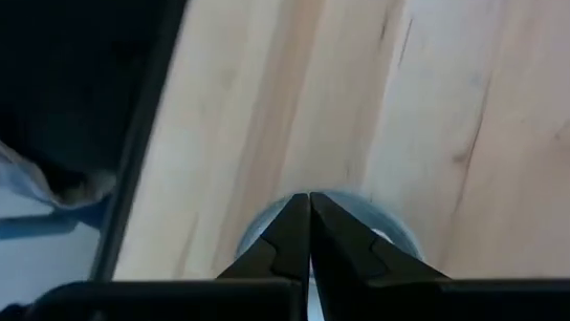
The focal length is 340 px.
How far away from the viewer does the point at (416,235) sit, in millimeters? Just the number.
159
Estimate the distance that separates the point at (560,94) and the point at (416,235). In millimeters, please. Just the number.
86
Report the point-to-point distance between the point at (165,251) and the point at (175,89). In millimeters, please. Just the number.
103
